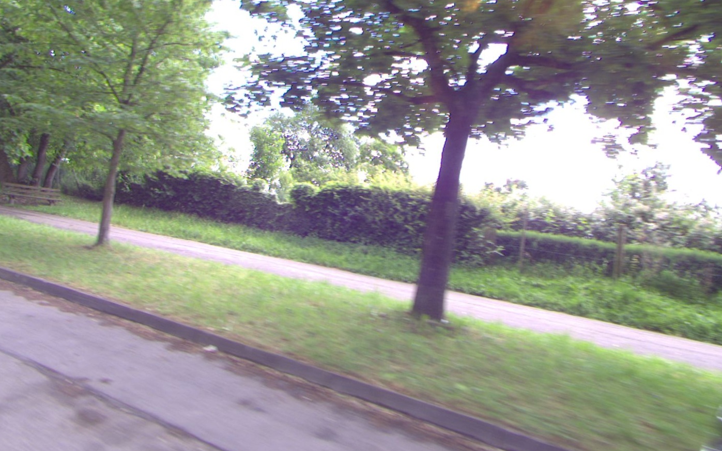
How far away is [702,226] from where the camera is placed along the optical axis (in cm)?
1318

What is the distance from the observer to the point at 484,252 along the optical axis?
14.0m

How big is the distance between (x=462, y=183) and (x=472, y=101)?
3.26ft

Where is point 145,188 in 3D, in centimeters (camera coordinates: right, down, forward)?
(-966, -161, 2285)

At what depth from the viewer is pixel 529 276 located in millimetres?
13179

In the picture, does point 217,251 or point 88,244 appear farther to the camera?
point 217,251

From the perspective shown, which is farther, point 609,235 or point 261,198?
point 261,198

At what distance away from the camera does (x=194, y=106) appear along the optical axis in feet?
27.1

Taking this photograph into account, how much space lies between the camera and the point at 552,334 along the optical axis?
865 centimetres

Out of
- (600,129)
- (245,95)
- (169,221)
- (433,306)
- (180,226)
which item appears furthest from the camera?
(169,221)

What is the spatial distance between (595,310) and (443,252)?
6.59m

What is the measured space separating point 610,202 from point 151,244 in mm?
13787

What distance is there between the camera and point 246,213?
1938cm

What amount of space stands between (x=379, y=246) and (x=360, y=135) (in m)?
8.20

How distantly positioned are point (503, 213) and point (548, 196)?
140 inches

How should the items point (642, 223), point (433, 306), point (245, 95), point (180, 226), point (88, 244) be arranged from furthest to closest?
point (180, 226) > point (642, 223) > point (88, 244) > point (245, 95) > point (433, 306)

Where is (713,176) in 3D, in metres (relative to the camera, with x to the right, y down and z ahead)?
(4.57, -0.62, 6.58)

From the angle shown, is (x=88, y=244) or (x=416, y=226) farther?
(x=416, y=226)

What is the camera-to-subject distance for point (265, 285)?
8096 mm

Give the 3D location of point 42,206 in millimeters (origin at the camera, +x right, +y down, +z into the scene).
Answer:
(-13652, -799, 21897)

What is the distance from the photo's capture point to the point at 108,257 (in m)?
8.66

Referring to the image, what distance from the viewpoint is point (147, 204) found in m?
23.3

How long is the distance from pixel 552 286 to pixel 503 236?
7.02 feet
